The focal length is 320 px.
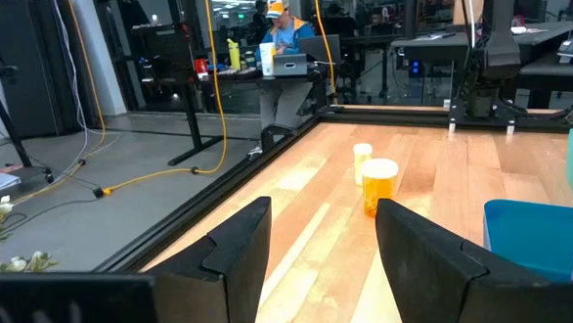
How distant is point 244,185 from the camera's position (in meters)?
0.525

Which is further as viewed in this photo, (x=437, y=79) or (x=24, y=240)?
(x=437, y=79)

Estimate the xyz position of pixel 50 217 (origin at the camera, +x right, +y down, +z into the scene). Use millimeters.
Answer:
(-1685, 401, 2300)

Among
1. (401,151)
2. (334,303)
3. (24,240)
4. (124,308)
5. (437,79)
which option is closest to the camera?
(124,308)

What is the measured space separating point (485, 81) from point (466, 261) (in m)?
0.684

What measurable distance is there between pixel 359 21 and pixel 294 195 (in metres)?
2.902

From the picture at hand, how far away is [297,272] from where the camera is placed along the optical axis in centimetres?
32.7

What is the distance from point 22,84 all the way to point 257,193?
15.006 ft

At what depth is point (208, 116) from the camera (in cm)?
421.9

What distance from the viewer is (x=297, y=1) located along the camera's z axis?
9.615 ft

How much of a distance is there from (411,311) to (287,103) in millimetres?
2588

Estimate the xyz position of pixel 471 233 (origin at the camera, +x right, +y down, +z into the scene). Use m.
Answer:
(0.211, 0.082, 0.352)

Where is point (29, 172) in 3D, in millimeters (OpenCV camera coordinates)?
(-2323, 101, 2919)

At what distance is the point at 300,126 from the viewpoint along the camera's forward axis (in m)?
0.751

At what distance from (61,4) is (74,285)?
16.181 feet

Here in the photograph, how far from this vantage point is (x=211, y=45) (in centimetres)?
241.4

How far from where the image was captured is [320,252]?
1.155 feet

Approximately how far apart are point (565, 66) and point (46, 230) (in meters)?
2.823

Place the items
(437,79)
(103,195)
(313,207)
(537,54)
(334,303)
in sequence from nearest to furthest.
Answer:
(334,303), (313,207), (537,54), (103,195), (437,79)

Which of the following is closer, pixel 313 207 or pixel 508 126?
pixel 313 207

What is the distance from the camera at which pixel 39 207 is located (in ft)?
8.146

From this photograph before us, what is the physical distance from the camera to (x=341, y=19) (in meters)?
2.966

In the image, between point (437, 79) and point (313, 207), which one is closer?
point (313, 207)
